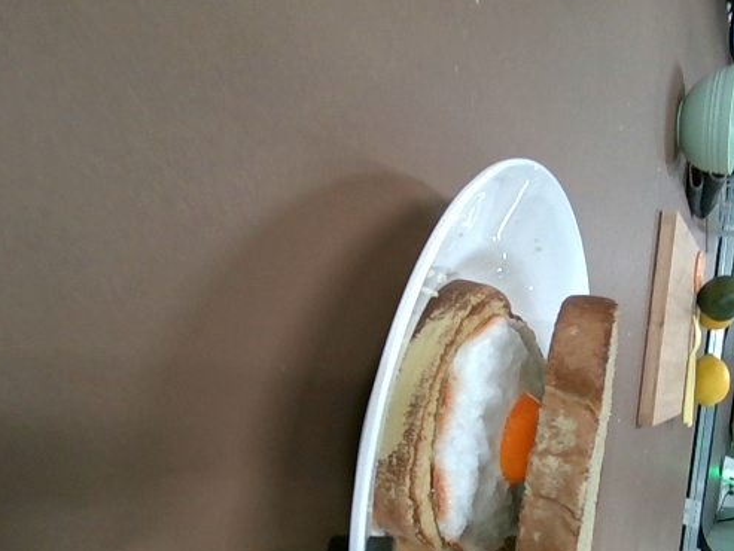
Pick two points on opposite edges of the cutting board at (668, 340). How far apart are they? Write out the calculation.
Real span: about 23.9 cm
Endpoints: (660, 422), (682, 219)
Apparent span = sqrt((682 - 660)^2 + (422 - 219)^2) = 204 px
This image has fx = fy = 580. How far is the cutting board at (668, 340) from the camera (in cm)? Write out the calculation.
Depth = focal length * real span / apparent span = 580 * 23.9 / 204 = 68.0 cm
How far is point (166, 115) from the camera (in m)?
0.128
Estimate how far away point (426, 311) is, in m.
0.191
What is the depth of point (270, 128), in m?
0.154
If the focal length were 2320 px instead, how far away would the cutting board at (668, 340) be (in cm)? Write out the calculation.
Depth = focal length * real span / apparent span = 2320 * 23.9 / 204 = 271.8 cm
